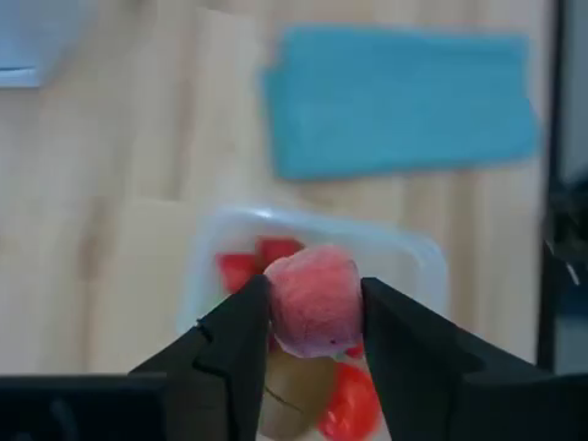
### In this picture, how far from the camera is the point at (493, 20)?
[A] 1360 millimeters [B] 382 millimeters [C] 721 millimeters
[B]

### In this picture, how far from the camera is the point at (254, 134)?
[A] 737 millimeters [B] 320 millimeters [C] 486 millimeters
[B]

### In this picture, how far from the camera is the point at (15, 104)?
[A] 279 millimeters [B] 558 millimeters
[A]

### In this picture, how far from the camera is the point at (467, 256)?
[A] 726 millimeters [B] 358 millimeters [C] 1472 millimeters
[B]

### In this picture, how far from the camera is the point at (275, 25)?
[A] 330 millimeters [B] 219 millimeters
[A]

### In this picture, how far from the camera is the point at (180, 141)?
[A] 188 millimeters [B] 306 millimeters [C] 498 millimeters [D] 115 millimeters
[B]

